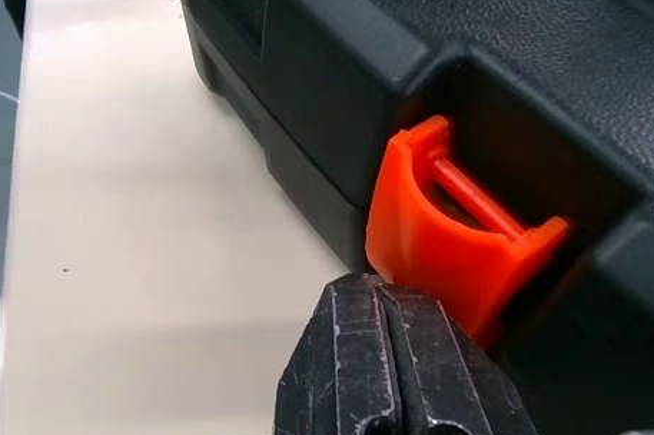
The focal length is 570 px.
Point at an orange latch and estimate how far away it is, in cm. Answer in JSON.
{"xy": [457, 232], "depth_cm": 8.1}
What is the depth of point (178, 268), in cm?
12.4
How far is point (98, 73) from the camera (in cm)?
16.0
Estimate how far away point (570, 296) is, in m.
0.08
